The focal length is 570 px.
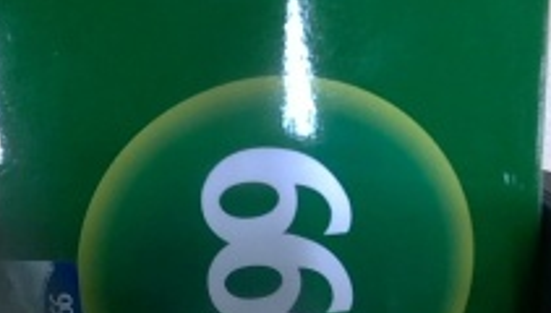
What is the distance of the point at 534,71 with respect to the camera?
0.259 ft

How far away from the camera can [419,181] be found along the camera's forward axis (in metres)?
0.08

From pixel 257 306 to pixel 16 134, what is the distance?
0.04 metres

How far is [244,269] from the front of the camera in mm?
78

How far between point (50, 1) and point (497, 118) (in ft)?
0.20

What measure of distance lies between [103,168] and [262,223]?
2.3 cm

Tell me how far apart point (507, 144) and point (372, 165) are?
0.74 inches

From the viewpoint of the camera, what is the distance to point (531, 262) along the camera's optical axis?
0.281ft

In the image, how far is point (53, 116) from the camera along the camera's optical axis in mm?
73

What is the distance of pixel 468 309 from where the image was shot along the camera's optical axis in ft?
0.28

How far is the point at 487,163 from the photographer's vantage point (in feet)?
0.27

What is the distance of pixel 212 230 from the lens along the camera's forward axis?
0.252ft

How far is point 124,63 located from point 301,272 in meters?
0.04

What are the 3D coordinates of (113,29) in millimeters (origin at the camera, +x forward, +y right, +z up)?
(71, -21, 16)

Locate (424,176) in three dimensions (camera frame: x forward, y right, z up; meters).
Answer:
(0.079, 0.020, -0.003)

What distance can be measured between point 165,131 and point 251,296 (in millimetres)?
26

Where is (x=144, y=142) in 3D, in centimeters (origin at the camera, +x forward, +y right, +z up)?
(7.4, -1.8, 0.2)

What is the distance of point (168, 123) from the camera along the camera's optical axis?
7.4 centimetres
